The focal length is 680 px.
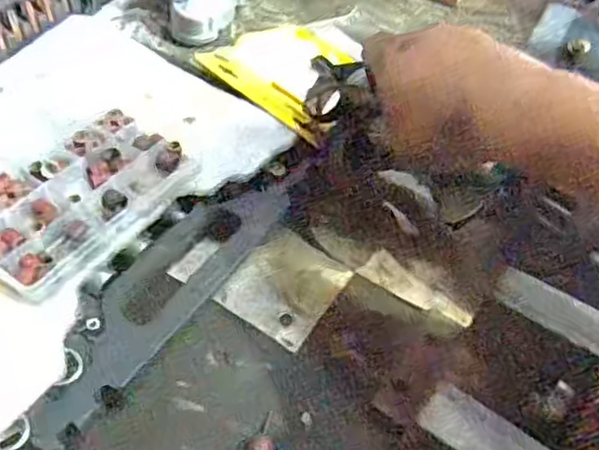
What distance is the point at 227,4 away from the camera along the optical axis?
731 millimetres

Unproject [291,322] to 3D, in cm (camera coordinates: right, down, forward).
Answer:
(-0.6, 7.1, 49.8)

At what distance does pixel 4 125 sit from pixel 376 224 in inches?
12.24

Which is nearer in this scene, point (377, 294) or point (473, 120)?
point (473, 120)

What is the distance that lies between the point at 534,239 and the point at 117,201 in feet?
0.960

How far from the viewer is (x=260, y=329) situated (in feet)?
1.611

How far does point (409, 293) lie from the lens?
1.755ft

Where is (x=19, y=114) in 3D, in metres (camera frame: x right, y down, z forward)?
(-0.226, -0.089, 0.538)

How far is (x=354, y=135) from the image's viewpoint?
55.8cm

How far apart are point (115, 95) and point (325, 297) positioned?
245 mm

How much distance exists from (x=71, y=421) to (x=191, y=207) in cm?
18.2

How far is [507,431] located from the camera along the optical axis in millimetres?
360

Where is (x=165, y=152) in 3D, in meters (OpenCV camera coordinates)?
(-0.101, -0.055, 0.508)

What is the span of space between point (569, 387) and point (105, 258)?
0.299 meters

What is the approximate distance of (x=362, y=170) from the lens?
0.560m

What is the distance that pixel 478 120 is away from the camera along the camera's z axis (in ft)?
1.168

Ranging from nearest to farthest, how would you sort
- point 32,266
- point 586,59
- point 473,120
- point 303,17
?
point 473,120, point 32,266, point 586,59, point 303,17

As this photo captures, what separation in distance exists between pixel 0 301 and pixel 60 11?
33.6 centimetres

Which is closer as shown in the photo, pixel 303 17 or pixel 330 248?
pixel 330 248

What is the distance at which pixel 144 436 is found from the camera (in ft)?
1.395

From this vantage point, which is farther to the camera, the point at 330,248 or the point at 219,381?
the point at 330,248

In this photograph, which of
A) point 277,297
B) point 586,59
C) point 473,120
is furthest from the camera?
point 586,59

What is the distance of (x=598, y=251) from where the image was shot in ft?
1.468
